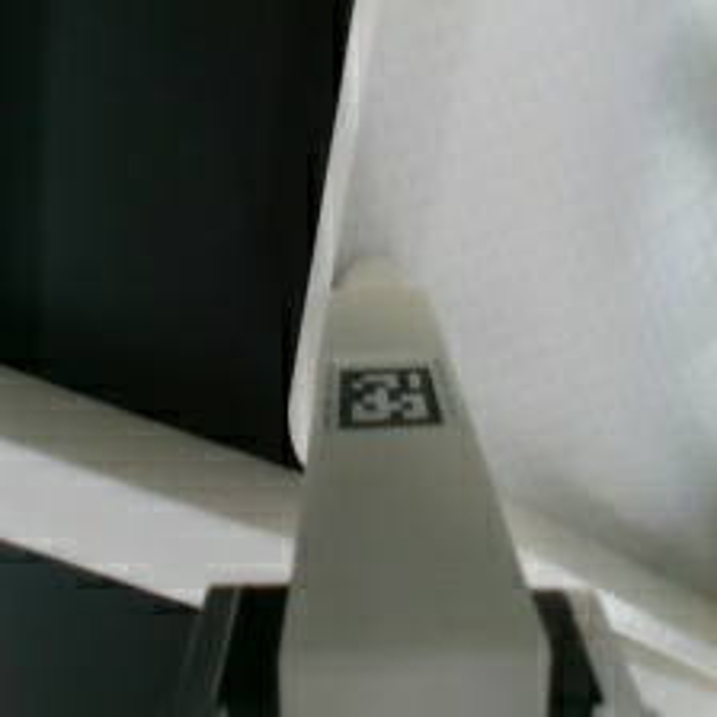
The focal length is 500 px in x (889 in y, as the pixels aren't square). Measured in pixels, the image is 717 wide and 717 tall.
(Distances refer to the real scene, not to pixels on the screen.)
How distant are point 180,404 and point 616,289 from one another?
16.3cm

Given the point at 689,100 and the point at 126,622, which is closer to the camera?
the point at 689,100

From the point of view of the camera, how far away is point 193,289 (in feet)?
0.602

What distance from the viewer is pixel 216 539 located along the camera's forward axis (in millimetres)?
166

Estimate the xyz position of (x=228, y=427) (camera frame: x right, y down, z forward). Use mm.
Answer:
(-51, 16, 192)

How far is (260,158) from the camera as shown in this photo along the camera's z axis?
176 mm

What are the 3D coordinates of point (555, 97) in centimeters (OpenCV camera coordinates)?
(6.6, -4.9, 17.4)

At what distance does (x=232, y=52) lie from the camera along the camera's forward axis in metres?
0.171

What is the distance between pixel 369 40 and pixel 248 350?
7.6 cm

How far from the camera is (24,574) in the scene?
0.654 feet

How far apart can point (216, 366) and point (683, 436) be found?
17.9 cm

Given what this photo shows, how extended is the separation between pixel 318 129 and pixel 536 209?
7.9 cm

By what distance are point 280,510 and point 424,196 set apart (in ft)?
0.265

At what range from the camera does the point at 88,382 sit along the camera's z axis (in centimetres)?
18.8

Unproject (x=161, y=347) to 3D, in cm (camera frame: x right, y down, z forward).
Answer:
(-7.4, -0.1, 18.7)

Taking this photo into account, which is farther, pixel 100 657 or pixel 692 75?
pixel 100 657

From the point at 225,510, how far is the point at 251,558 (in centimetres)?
1.3

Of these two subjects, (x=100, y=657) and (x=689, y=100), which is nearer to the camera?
(x=689, y=100)

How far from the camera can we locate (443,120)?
0.175 m

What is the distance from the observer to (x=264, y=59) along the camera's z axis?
0.171 metres

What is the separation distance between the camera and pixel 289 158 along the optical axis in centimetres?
17.7
